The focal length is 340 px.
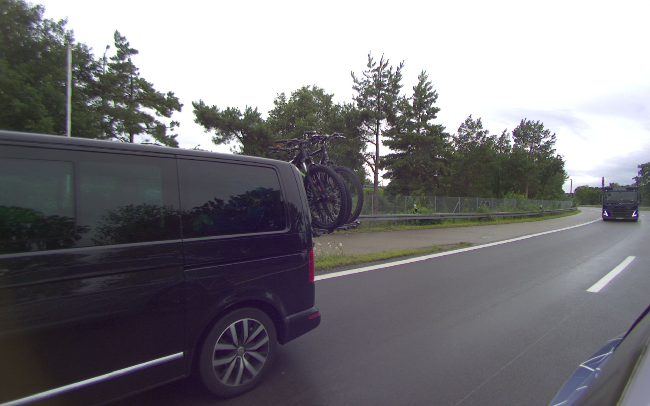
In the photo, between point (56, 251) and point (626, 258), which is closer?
point (56, 251)

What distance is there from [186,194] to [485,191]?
3922cm

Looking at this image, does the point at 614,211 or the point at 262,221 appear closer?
the point at 262,221

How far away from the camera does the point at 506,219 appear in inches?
1051

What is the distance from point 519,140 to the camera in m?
45.5

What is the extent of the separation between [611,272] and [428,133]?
76.1 feet

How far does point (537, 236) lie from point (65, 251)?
16.9 m

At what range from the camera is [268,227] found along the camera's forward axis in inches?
111

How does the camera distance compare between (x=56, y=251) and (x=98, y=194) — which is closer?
(x=56, y=251)

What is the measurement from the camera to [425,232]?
16100 millimetres

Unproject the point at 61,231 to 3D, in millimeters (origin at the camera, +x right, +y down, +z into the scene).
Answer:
(-1518, 186, 1971)

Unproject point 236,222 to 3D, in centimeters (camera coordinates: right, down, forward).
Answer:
(-65, 17, 258)

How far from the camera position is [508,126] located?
42.3 m

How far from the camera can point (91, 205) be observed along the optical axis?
2.20 meters

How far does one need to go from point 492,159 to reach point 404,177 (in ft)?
40.5

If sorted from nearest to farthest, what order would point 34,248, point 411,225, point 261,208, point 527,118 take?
1. point 34,248
2. point 261,208
3. point 411,225
4. point 527,118

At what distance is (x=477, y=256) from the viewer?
9547mm

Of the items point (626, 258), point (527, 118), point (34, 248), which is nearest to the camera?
point (34, 248)

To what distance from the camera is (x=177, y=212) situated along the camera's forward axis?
7.77 feet

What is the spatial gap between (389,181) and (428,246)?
16733 millimetres

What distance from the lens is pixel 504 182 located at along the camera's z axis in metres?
41.3

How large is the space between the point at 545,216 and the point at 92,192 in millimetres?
39884

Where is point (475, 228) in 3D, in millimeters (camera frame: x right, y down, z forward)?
(8575, 1568, 18563)
